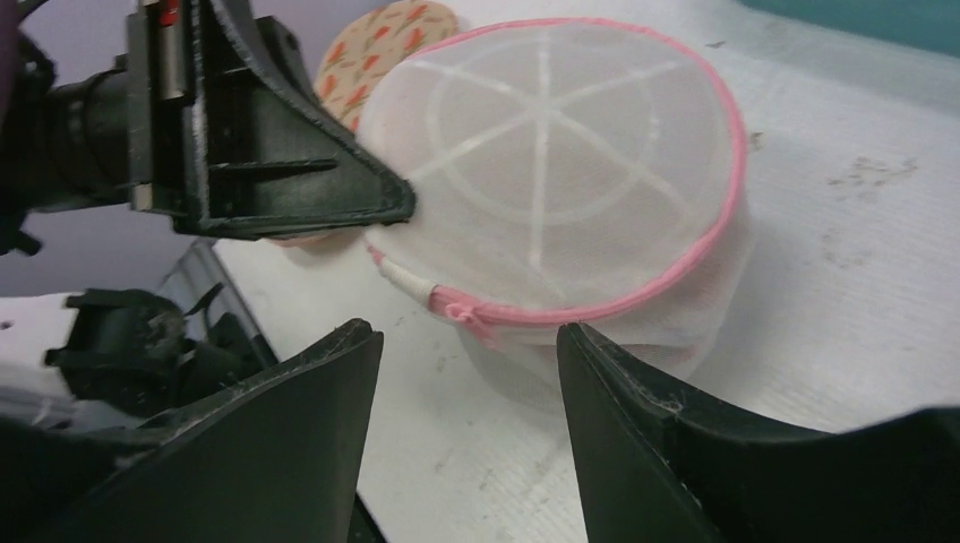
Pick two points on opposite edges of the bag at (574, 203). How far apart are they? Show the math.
Physical span ≈ 12.4 cm
Edge pixels: (414, 214), (743, 193)
Span in the image = √((743 − 414)² + (214 − 193)²) = 330 px
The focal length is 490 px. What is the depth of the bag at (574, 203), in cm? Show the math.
Distance from the camera = focal length × physical span / span in the image = 490 × 12.4 / 330 = 18.4 cm
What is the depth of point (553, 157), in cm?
18.9
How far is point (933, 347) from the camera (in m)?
0.221
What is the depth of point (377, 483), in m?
0.347
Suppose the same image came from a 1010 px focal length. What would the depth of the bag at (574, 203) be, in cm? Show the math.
Distance from the camera = focal length × physical span / span in the image = 1010 × 12.4 / 330 = 38.0 cm
